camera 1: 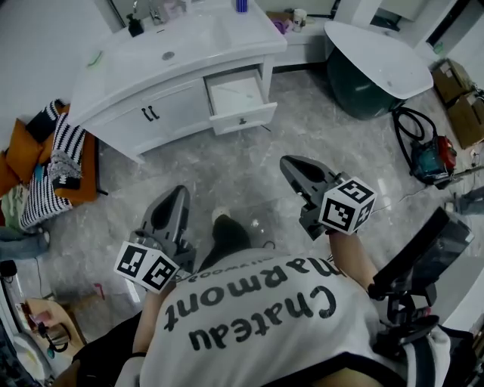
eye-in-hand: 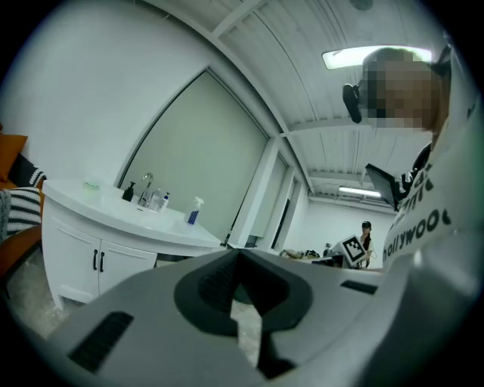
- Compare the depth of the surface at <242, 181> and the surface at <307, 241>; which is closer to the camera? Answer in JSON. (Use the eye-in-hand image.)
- {"value": "surface at <242, 181>"}
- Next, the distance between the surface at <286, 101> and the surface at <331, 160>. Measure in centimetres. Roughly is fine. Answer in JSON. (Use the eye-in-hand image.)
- {"value_cm": 180}
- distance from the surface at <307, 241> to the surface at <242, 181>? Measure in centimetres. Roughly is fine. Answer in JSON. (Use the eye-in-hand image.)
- {"value_cm": 353}
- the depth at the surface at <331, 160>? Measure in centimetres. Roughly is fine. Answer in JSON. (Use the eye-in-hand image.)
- {"value_cm": 231}
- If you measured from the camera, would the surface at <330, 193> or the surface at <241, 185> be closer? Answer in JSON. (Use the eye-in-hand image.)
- {"value": "surface at <241, 185>"}
